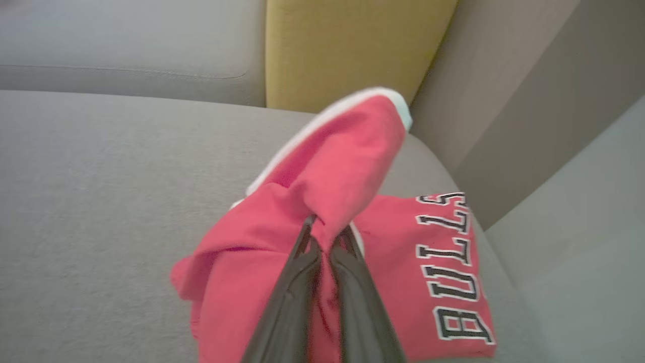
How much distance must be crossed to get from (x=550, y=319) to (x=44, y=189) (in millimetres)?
783

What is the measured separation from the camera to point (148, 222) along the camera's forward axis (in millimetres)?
219

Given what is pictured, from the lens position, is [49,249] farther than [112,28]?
No

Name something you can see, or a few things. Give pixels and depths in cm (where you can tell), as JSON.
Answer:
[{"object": "sofa cushion", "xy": [101, 201], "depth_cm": 22.1}, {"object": "red garment", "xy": [352, 152]}]

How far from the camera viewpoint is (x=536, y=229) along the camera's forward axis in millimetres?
493

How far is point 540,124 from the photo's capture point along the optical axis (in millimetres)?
370

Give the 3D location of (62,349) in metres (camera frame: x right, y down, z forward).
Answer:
(-0.175, 0.099, 0.155)

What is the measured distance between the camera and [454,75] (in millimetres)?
443

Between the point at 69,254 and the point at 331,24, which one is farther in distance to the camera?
the point at 331,24

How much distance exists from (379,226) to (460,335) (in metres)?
0.114

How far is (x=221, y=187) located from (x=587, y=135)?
0.576 m

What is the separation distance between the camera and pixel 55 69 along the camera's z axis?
42.7cm

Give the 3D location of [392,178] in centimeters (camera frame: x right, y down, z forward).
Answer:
(9.5, -3.2, 34.1)

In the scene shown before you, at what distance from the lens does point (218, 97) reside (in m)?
0.509

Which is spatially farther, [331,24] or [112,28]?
[112,28]

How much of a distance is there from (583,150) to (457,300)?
437 mm

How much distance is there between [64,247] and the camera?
191mm

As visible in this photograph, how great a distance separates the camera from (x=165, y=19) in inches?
19.98
